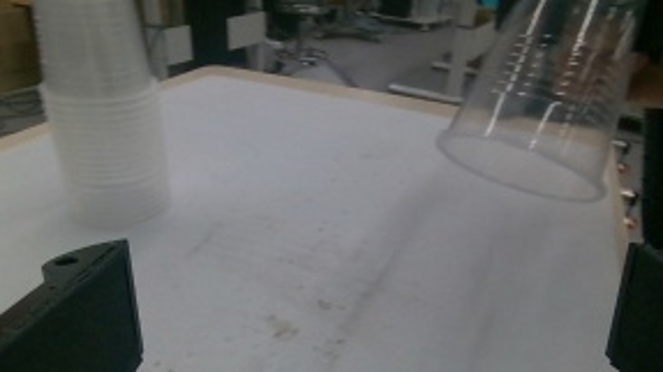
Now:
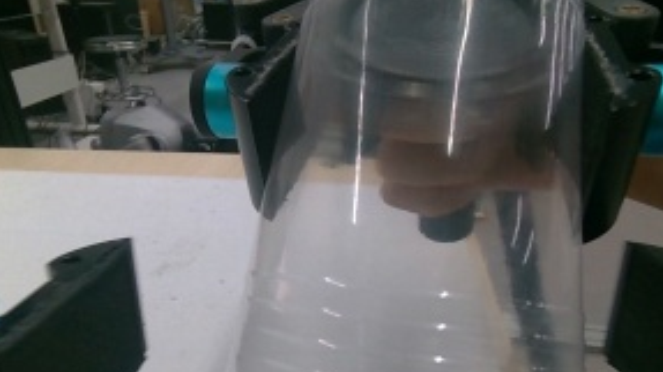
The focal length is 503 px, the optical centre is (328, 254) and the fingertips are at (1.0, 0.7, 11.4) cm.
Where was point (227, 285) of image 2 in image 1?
[412, 171]
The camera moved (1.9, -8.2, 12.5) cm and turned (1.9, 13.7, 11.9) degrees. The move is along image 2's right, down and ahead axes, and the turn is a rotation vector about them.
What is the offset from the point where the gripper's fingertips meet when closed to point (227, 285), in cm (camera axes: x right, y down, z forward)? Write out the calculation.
In image 1: (412, 171)
Lens distortion: small
With the camera's turn undone = (412, 171) rotated by (-1.9, -13.7, -11.9) degrees = (275, 186)
Shift in y = 186 - 285 = -99 px
Pixels from centre = 186 - 254 = -68 px
Depth = (focal length * move down - pixels from centre * move ahead) / shift = (503 * (-8.2) - (-68) * 12.5) / (-99) = (-4124.6 - (-850)) / (-99) = -3274.6 / (-99) = 33.1 cm
Right of the camera = (x - centre x) * depth / focal length = (227 - 328) * 33.1 / 503 = -6.6 cm
Down from the camera = (y - centre y) * depth / focal length = (285 - 254) * 33.1 / 503 = 2.0 cm
From the fingertips = (right, down, depth) - fingertips = (-6.6, 2.0, 33.1) - (1.0, 0.7, 11.4) = (-7.6, 1.3, 21.7) cm
Between the fingers? no
